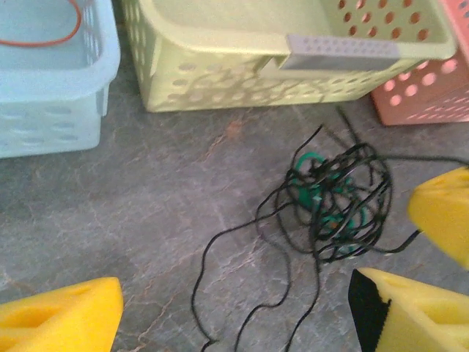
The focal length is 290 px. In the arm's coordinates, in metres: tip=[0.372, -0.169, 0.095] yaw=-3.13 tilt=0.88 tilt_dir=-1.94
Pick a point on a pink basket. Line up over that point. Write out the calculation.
Pink basket: at (429, 94)
Spot straight below the gripper: (178, 282)
Offset right in the image ~ 0.178 m
Offset up in the image ~ 0.137 m
Image right, in the arm's axes = (cos(yaw), sin(yaw)) = (cos(-3.13), sin(-3.13)) = (-1.000, -0.012)
Image up, in the arm's axes = (-sin(yaw), cos(yaw)) = (0.012, -1.000)
Move = offset right * image right + offset up * image up = 0.178 * (-1.000, -0.012) + 0.137 * (0.012, -1.000) = (-0.176, -0.139) m
Goal = tip + move = (0.372, -0.169) + (-0.176, -0.139) = (0.196, -0.308) m
Distance to move = sqrt((-0.176)**2 + (-0.139)**2) = 0.224 m
Lined up before moving (within 0.02 m)? 0.224 >= 0.02, so no
